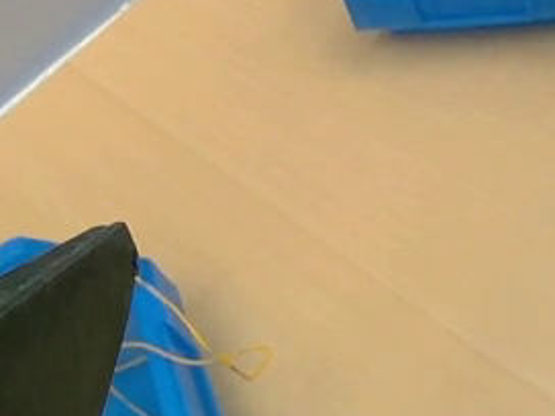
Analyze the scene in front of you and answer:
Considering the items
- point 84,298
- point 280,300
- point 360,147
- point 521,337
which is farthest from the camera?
point 360,147

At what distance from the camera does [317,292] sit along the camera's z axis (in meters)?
0.429

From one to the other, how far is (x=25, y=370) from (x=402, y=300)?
311 mm

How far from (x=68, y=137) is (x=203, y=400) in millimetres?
266

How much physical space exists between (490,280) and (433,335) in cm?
4.0

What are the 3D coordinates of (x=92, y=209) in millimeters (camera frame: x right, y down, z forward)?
(-115, 0, 525)

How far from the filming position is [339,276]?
16.89 inches

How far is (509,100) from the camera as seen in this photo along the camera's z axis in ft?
1.478

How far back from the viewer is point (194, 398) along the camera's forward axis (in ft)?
1.207

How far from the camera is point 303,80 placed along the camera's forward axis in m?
0.521

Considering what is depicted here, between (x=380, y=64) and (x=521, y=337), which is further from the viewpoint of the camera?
(x=380, y=64)

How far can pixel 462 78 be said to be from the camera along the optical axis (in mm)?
473

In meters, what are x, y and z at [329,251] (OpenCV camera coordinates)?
(0.030, 0.024, 0.440)

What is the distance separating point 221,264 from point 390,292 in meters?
0.103

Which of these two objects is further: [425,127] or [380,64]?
[380,64]

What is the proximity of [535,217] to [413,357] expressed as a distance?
0.318 feet

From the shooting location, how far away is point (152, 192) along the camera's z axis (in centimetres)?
51.4

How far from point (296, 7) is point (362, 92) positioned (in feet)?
0.349

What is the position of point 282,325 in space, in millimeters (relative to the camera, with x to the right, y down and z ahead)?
(4, 61, 427)

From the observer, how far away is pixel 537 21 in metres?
0.452

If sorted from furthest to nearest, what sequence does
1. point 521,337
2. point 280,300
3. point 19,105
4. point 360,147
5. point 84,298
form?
point 19,105, point 360,147, point 280,300, point 521,337, point 84,298

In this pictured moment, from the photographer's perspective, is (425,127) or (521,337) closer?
(521,337)

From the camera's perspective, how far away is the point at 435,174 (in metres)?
0.442
